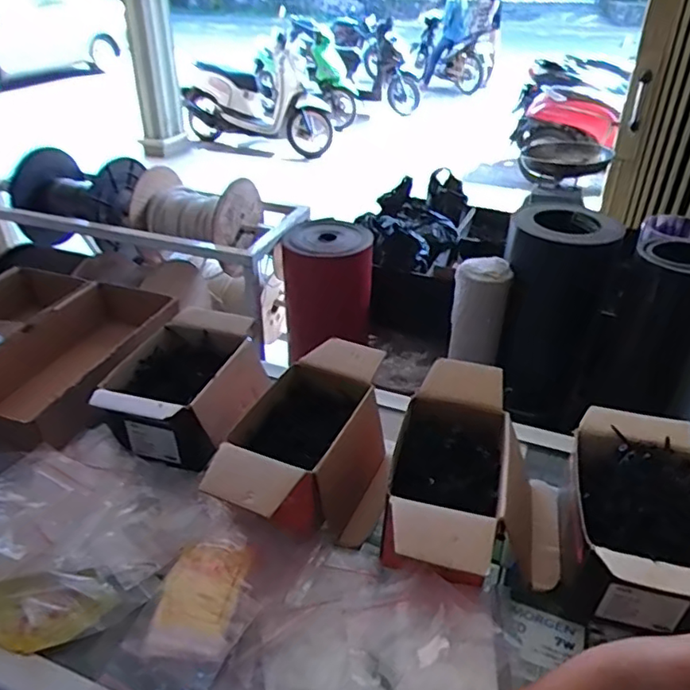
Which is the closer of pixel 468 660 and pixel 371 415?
pixel 468 660

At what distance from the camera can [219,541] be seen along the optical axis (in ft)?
1.50

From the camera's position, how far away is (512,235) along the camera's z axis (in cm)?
129.7

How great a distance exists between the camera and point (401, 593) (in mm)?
417

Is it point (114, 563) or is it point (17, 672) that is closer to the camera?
point (17, 672)

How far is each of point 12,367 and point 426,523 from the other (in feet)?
1.65

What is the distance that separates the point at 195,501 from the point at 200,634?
115 mm

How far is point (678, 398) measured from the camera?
1.24 meters

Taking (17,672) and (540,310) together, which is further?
(540,310)

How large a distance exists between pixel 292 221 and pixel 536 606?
4.453 feet

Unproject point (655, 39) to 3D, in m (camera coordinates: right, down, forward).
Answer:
(0.991, -0.976, 1.839)

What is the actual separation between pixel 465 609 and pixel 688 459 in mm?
212

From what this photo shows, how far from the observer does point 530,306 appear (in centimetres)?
135.4

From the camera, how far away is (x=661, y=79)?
1902mm

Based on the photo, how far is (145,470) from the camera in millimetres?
526

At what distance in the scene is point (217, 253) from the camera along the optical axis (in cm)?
148.5

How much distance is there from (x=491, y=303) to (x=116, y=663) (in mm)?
1061

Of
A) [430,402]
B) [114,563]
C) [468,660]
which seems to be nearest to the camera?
[468,660]

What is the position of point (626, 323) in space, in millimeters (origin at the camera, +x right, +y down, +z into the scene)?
(586, -46, 1202)

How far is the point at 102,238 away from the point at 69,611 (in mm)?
1400

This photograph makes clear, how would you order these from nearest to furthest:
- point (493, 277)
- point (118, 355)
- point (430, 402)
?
1. point (430, 402)
2. point (118, 355)
3. point (493, 277)

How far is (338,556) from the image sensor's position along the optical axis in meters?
0.45

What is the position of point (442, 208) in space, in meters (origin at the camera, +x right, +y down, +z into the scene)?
(0.345, -0.483, 2.042)
